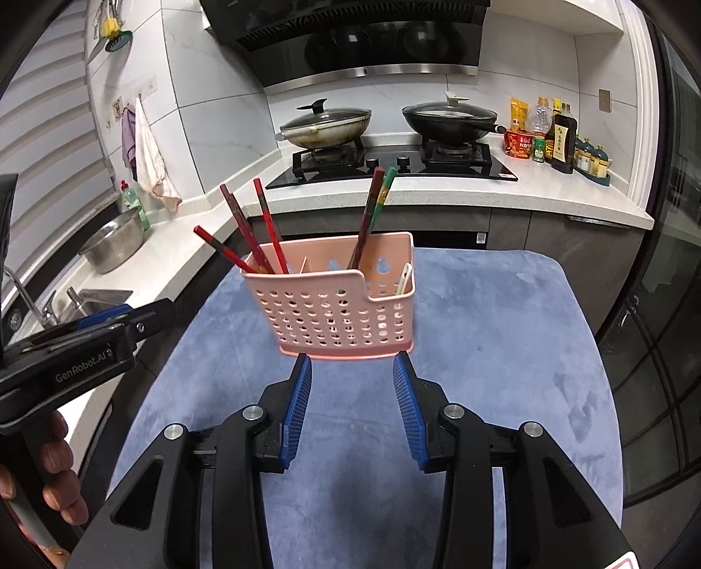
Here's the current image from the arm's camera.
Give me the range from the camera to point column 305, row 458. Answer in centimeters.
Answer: 26.1 cm
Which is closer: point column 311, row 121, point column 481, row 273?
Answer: point column 481, row 273
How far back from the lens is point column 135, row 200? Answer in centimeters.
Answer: 72.6 cm
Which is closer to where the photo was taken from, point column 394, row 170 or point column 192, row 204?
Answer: point column 394, row 170
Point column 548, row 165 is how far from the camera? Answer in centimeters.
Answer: 75.2 cm
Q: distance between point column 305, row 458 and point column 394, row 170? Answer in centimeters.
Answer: 31.7 cm
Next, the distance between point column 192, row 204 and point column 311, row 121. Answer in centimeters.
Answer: 46.6 cm
